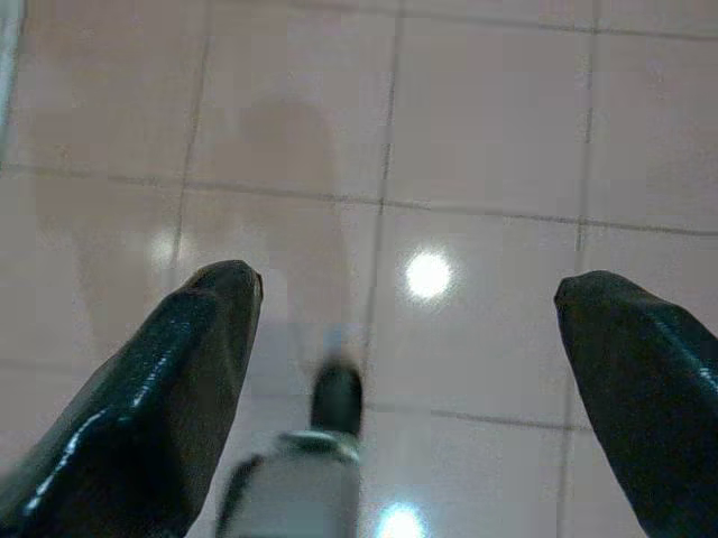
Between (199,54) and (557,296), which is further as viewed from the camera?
(199,54)

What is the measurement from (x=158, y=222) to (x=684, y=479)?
708mm

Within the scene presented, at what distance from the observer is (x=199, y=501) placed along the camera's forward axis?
2.85 inches

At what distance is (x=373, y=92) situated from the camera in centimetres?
69.2

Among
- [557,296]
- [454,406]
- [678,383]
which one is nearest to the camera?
[678,383]

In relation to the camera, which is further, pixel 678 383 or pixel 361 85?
pixel 361 85

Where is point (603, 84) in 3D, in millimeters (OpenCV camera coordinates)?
(371, -274, 695)

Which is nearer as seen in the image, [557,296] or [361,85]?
[557,296]

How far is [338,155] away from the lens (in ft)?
2.242

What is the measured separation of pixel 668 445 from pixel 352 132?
662 mm

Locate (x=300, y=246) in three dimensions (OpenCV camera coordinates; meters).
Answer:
(-0.088, -0.027, 0.671)

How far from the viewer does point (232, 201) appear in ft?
2.222

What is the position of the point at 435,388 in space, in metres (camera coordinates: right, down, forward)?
(0.110, 0.180, 0.663)

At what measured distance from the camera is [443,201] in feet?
2.220

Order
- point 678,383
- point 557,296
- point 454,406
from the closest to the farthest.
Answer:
1. point 678,383
2. point 557,296
3. point 454,406

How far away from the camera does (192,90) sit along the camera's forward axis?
0.694 metres

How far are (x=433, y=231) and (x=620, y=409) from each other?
0.605 metres

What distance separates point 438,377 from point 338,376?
0.148 m

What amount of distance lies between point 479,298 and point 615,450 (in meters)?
0.612

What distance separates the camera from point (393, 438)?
656 mm

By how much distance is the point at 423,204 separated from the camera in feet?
2.220

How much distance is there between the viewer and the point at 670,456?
0.066m

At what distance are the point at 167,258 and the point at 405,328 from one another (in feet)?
1.197
